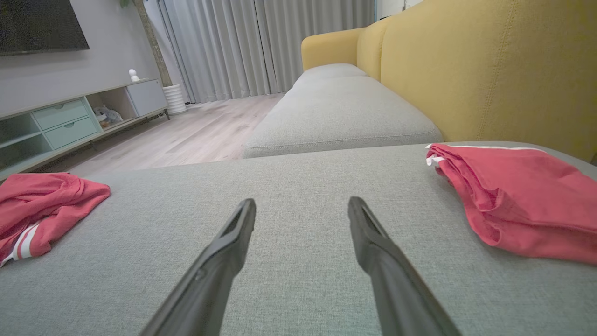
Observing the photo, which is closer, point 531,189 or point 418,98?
point 531,189

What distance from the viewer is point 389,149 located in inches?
16.49

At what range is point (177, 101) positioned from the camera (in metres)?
3.039

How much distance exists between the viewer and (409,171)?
32.2cm

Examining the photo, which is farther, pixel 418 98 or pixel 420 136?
pixel 418 98

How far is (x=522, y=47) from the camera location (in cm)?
41.0

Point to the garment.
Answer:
(38, 206)

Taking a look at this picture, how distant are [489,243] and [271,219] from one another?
0.204 meters

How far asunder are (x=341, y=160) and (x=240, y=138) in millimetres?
1580

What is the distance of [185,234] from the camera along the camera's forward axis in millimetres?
260

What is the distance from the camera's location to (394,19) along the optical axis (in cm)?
116.4

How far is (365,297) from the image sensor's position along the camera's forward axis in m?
0.176

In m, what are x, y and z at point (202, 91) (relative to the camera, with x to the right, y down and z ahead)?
(-1.533, -1.519, 3.638)

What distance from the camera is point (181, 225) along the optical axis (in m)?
0.277

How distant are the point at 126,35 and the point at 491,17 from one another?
140.46 inches

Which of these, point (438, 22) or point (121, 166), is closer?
point (438, 22)

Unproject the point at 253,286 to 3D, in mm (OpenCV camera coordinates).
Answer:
(-39, 85, 195)

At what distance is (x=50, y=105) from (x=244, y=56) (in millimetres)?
2418
